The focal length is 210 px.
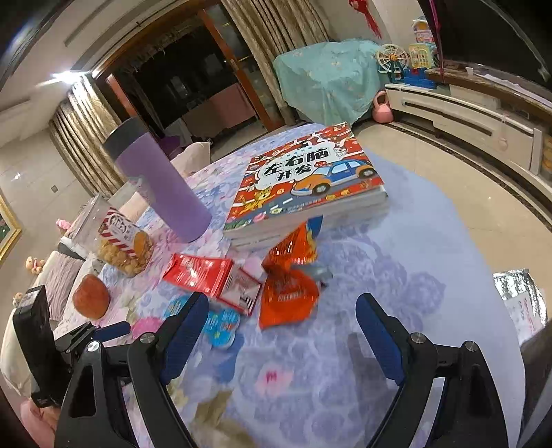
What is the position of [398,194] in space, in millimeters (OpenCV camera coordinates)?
(113, -41, 180)

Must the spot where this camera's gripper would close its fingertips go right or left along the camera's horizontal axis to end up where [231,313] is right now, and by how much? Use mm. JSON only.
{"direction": "left", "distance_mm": 42}

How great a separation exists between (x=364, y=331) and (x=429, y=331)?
0.147 feet

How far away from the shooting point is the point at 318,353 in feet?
0.394

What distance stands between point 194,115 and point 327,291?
3754 mm

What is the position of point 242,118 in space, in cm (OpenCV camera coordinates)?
(-63.4, -196.3, 308.6)

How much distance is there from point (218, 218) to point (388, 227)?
224 mm

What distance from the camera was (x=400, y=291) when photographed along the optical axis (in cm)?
12.2

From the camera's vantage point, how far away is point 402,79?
0.997 metres

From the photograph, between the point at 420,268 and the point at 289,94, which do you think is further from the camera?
the point at 289,94

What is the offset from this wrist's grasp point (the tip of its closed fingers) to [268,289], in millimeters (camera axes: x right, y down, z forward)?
(-11, 5, 32)

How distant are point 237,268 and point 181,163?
1.747 m

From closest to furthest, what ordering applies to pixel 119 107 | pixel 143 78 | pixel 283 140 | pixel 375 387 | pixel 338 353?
pixel 375 387, pixel 338 353, pixel 283 140, pixel 119 107, pixel 143 78

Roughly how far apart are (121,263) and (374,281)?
1.261ft

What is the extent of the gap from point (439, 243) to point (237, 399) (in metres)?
0.184

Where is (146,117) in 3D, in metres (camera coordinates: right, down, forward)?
(-1.992, -1.772, 2.327)

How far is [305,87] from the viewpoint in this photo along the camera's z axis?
4.693 ft

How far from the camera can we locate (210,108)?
9.491ft

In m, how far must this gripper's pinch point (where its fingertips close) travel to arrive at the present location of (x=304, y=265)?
0.023

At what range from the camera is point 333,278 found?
15.7 centimetres

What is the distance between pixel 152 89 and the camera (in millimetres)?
2250

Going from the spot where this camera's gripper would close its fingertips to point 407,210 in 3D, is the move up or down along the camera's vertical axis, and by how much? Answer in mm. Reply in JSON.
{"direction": "up", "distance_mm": 60}

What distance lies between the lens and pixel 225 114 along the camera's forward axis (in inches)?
118.70

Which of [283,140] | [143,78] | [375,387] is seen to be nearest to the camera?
[375,387]

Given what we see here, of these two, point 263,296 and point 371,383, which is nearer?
point 371,383

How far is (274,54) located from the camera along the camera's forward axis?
5.363 ft

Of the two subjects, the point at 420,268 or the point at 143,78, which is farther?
the point at 143,78
